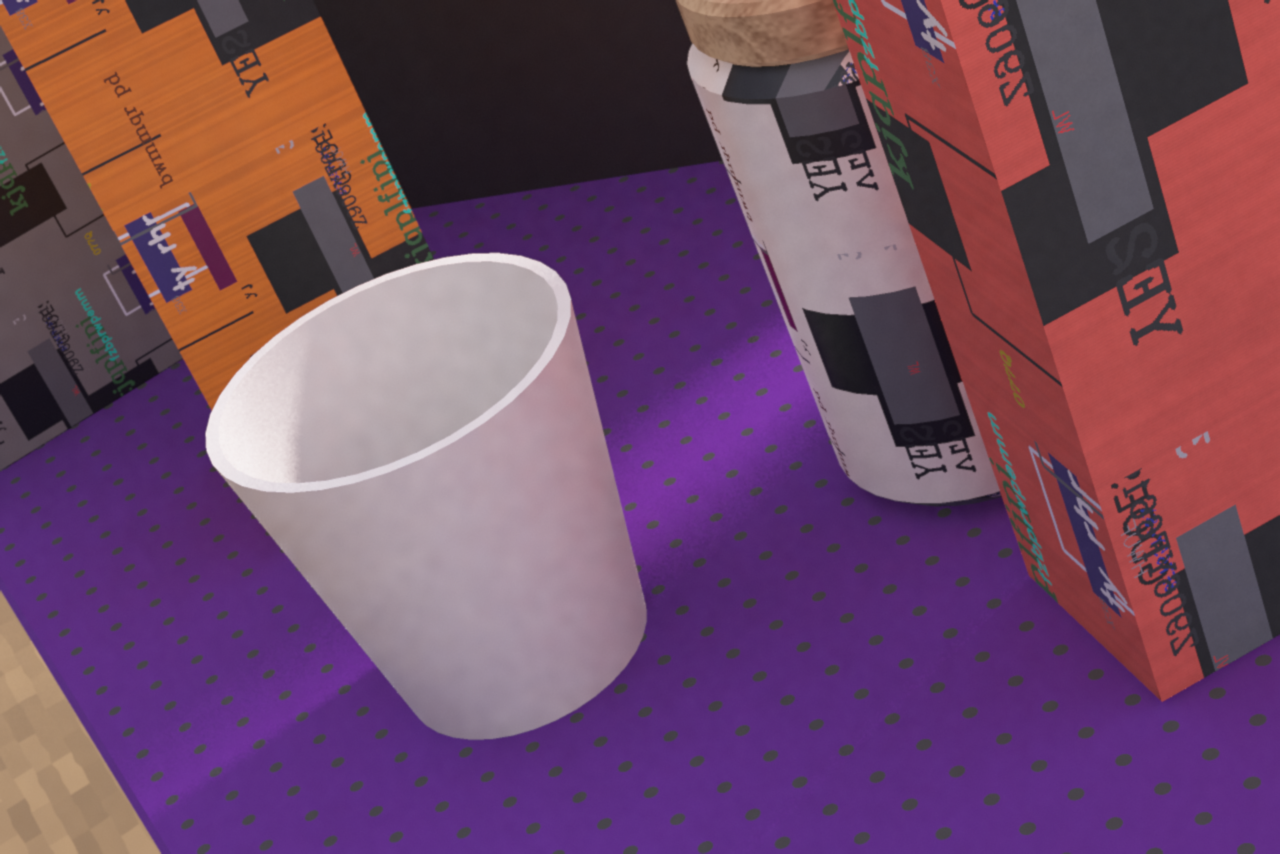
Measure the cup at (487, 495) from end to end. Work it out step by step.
True size ≈ 11.0 cm
Opposite edges: (329, 301), (625, 665)
Size in pixels = √((625 − 329)² + (665 − 301)²) = 469 px
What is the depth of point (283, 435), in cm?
56.1
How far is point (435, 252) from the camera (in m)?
0.765
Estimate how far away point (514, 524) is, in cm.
51.6
